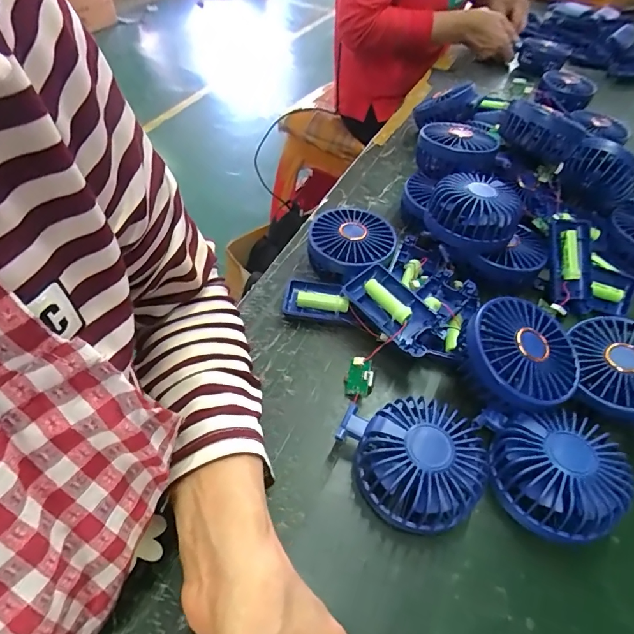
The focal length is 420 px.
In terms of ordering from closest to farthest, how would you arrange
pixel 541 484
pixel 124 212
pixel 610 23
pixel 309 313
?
pixel 124 212 < pixel 541 484 < pixel 309 313 < pixel 610 23

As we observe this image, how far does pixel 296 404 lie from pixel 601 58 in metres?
0.969

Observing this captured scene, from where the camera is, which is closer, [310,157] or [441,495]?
[441,495]

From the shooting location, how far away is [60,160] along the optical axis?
0.156 meters

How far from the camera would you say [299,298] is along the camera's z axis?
401 mm

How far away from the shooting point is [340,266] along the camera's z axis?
1.319 feet

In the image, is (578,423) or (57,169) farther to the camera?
(578,423)

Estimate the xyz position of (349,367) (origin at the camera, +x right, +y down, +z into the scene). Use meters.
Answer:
(0.028, 0.043, 0.358)

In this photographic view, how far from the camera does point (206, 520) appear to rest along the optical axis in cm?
21.4

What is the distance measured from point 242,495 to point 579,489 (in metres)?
0.215

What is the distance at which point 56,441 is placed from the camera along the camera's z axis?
161 mm

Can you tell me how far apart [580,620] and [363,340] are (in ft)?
0.806

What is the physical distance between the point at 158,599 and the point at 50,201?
0.237 metres

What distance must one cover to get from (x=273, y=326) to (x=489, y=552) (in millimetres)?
245

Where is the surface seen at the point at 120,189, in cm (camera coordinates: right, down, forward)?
(-9.7, -6.3, 20.7)

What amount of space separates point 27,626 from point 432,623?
22.0 cm

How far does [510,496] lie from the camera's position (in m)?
0.291

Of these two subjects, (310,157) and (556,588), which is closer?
(556,588)

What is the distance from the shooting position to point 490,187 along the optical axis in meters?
0.406

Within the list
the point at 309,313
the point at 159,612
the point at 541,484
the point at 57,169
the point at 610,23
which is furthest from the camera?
the point at 610,23

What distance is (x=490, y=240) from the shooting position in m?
0.397

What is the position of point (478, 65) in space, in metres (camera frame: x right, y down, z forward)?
(0.307, -0.479, 0.799)

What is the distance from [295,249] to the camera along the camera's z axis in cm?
45.4
